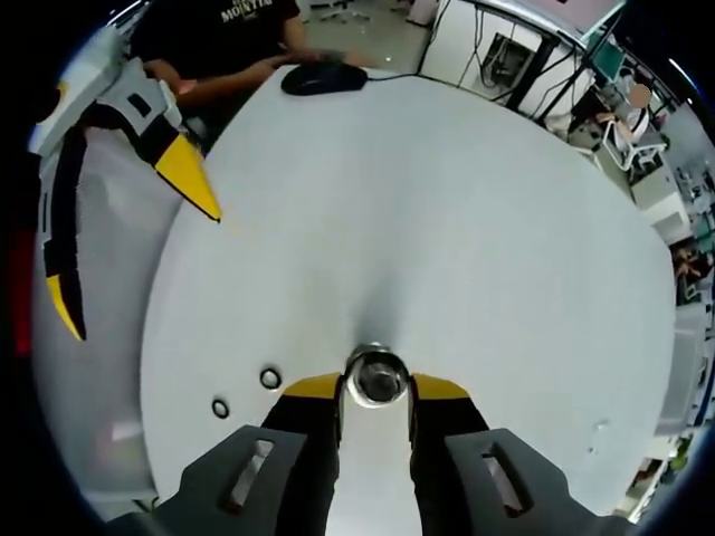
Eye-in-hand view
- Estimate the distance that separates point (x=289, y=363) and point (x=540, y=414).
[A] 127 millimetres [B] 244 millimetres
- [B] 244 millimetres
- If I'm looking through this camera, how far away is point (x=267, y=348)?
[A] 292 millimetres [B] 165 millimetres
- [B] 165 millimetres
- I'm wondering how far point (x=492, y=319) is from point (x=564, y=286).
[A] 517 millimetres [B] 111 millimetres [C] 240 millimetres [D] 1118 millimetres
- [B] 111 millimetres
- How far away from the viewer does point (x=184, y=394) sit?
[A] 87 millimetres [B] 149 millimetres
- [B] 149 millimetres
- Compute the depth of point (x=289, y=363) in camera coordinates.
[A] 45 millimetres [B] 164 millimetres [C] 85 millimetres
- [B] 164 millimetres
